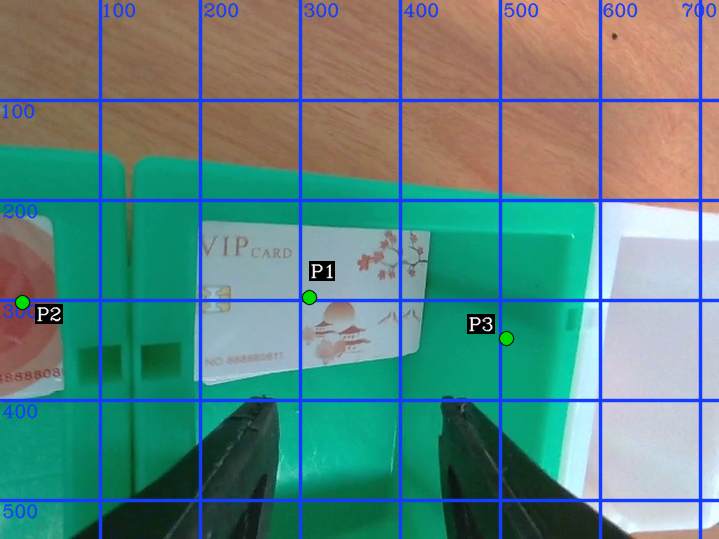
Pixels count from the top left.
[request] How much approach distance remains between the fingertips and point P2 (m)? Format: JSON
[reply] {"answer_m": 0.03}
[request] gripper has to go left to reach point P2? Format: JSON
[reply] {"answer": true}
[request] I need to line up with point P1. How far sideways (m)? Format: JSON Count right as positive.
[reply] {"right_m": -0.02}
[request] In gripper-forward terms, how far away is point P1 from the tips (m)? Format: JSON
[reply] {"answer_m": 0.07}
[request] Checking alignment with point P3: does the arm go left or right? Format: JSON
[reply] {"answer": "right"}
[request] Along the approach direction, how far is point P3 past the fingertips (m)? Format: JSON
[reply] {"answer_m": 0.05}
